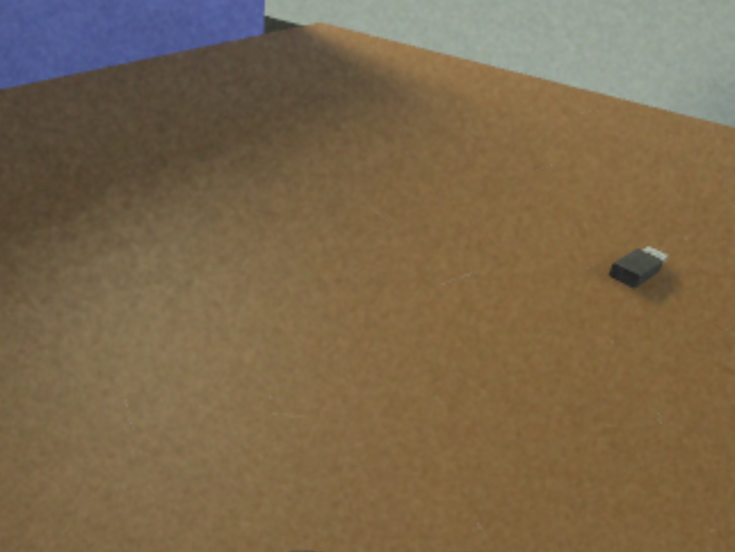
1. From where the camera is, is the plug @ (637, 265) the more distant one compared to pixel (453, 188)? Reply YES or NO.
NO
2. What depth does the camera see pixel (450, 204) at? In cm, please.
Roughly 37.8 centimeters.
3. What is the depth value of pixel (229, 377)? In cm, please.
Maybe 22.4 centimeters.
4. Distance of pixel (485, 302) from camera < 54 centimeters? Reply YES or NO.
YES
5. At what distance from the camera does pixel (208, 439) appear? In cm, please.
About 19.8 centimeters.
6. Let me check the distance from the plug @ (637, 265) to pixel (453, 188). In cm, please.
Close to 12.7 centimeters.
